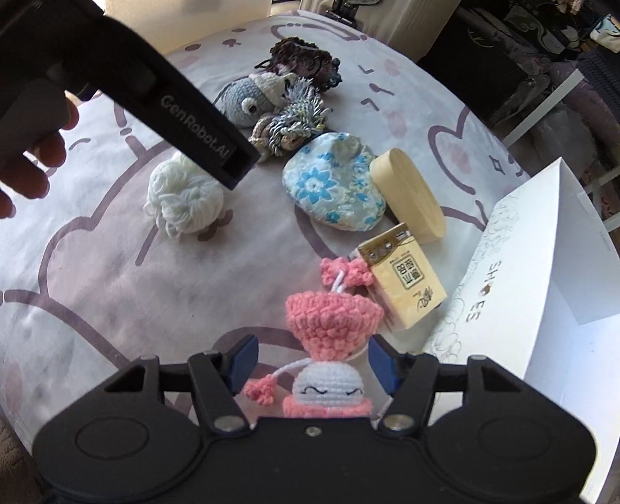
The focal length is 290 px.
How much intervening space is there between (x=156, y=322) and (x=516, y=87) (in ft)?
2.945

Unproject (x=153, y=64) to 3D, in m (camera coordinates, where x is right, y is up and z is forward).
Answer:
(-0.050, 0.062, 0.060)

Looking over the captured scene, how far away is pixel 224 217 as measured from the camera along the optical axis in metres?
0.219

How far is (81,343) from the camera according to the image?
0.160m

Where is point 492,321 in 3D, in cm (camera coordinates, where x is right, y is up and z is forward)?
(11.5, -3.4, 16.1)

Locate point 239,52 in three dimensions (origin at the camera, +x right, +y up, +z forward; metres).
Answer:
(-0.105, 0.294, 0.301)

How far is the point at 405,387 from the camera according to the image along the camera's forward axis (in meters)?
0.072

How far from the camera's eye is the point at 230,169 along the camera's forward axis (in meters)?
0.101

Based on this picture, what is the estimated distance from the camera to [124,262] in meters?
0.188

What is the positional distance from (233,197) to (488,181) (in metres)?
0.327

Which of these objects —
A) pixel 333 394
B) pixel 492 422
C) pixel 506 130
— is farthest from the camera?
pixel 506 130

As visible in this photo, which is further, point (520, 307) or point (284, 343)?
point (284, 343)

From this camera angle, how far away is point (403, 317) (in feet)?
0.671

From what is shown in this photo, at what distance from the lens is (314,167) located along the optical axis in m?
0.220

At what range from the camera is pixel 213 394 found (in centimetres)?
6.6

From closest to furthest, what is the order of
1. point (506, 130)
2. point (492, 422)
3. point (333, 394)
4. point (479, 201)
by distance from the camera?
point (492, 422) → point (333, 394) → point (479, 201) → point (506, 130)

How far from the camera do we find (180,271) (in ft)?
0.648

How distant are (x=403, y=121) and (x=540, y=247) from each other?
0.238 meters

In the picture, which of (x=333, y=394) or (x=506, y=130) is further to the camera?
(x=506, y=130)

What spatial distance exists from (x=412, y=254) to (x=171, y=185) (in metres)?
0.188

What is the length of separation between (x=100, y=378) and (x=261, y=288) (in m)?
0.146

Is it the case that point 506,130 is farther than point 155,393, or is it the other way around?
point 506,130

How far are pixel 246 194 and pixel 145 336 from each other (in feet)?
0.455
